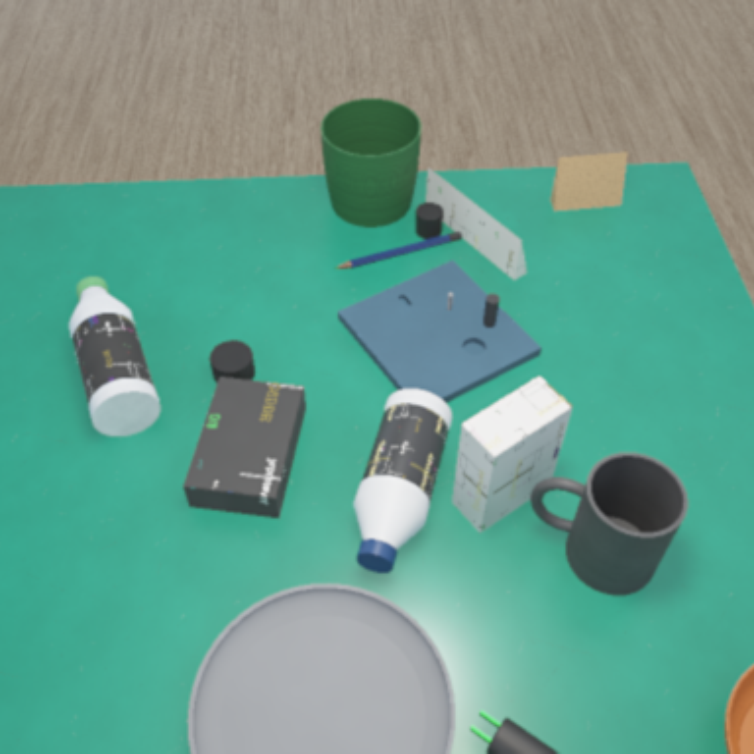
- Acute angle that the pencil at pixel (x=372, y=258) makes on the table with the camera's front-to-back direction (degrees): 69°
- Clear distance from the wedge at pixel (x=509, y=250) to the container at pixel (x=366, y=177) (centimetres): 1 cm
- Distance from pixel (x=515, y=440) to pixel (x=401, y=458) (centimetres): 10 cm
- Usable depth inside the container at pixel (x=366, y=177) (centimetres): 9 cm
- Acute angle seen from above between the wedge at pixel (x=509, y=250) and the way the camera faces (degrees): 37°
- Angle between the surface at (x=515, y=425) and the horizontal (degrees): 1°
